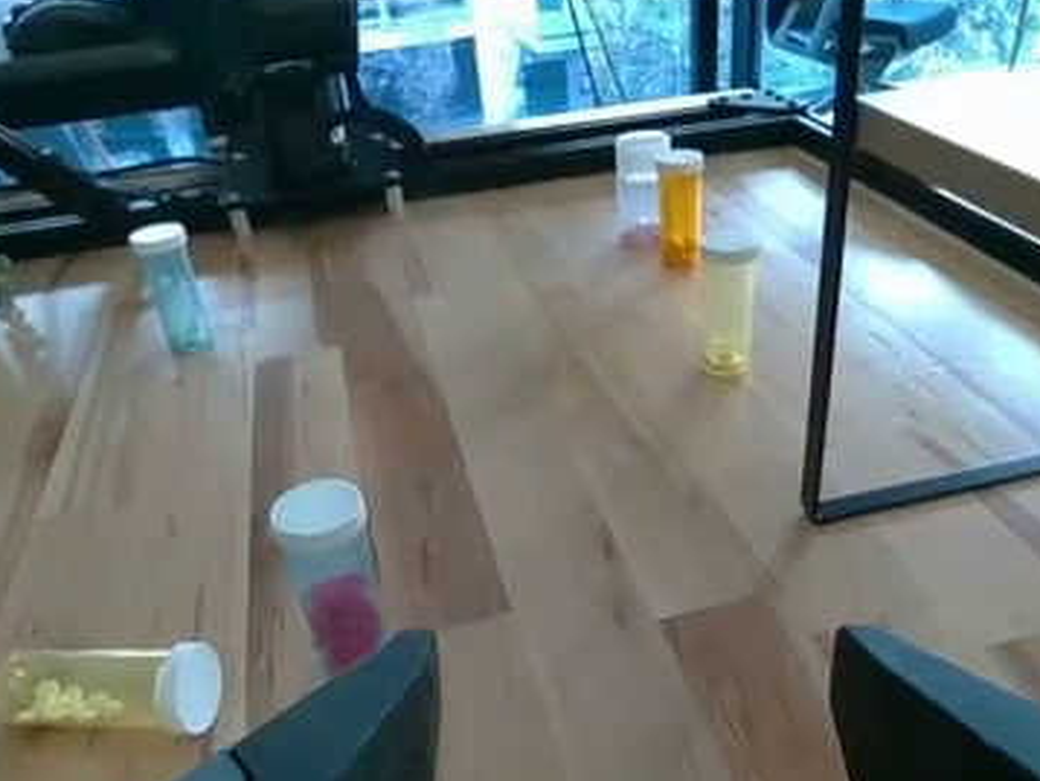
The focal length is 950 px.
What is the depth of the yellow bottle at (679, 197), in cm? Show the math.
Actual size ≈ 6.6 cm
Edge pixels: (679, 149), (679, 268)
Size in the image = 268 - 149 = 119 px
Depth = focal length × actual size / size in the image = 950 × 6.6 / 119 = 52.7 cm
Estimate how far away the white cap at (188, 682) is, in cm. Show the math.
Actual size ≈ 2.6 cm
Edge pixels: (188, 643), (188, 733)
Size in the image = 733 - 643 = 90 px
Depth = focal length × actual size / size in the image = 950 × 2.6 / 90 = 27.4 cm
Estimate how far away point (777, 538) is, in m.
0.339
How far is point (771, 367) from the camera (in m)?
0.441
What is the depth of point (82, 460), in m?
0.416
